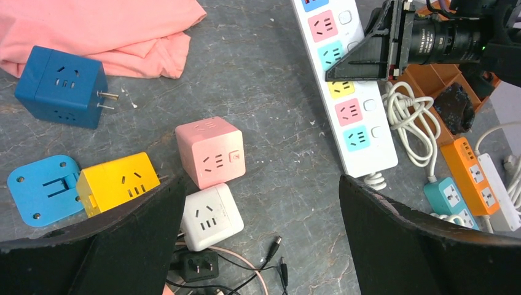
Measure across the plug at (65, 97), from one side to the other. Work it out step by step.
True size ≈ 7.4 cm
Edge pixels: (59, 122), (76, 55)
Size in the image = √((76 - 59)² + (122 - 55)²) = 69 px
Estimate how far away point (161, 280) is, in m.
0.11
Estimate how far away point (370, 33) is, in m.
0.34
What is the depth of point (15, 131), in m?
0.28
